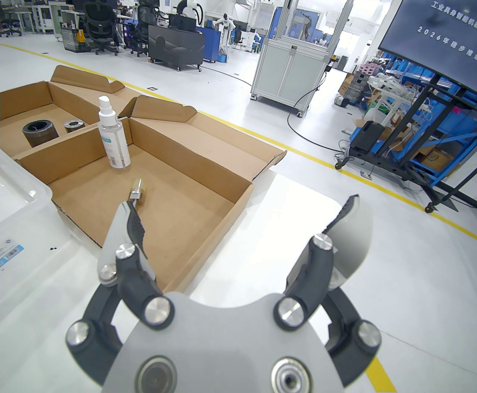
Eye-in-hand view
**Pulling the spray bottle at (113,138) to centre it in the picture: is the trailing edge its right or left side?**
Left

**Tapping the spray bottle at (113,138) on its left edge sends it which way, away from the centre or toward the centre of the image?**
Toward the centre

